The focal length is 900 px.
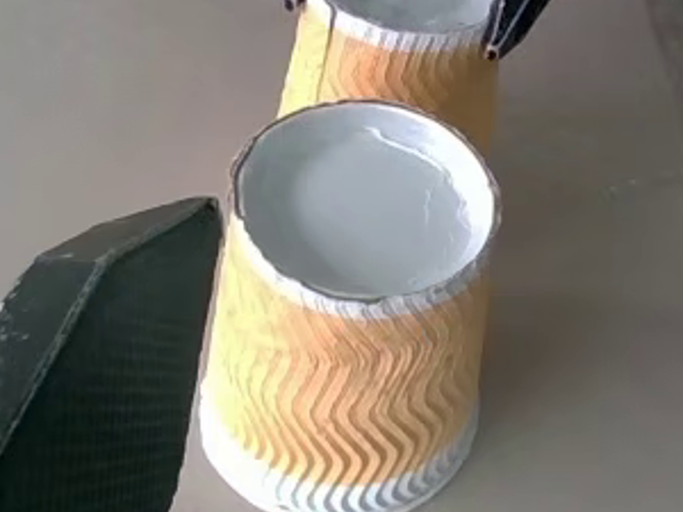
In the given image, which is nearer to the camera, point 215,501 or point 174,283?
point 174,283

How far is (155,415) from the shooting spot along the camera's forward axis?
8.4cm

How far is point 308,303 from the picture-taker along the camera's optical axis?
169 millimetres

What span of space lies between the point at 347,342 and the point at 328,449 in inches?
1.49

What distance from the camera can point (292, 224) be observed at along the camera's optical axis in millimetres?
177

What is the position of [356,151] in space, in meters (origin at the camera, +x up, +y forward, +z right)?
(0.022, 0.190, 0.003)

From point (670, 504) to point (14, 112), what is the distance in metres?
0.227

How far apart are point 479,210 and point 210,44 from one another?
17.1 cm

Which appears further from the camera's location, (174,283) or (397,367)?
(397,367)

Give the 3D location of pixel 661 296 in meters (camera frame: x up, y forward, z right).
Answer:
(-0.013, 0.270, 0.099)

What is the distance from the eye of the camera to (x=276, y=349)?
18.4 centimetres

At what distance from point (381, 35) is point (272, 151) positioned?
0.043m

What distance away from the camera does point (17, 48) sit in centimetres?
31.3

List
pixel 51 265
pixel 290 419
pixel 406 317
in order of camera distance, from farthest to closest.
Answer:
pixel 290 419 > pixel 406 317 > pixel 51 265

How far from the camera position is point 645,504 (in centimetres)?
23.0

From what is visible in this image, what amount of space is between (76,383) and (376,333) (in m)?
0.106

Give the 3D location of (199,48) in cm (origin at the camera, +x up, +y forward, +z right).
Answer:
(7.3, 31.8, -4.9)

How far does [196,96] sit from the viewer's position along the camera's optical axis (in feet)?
0.996

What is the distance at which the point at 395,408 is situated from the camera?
0.194 m

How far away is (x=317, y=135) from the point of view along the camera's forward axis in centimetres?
19.0

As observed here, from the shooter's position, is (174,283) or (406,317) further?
(406,317)

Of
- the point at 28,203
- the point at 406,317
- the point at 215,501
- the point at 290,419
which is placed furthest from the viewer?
the point at 28,203

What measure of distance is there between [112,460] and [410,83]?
0.153m
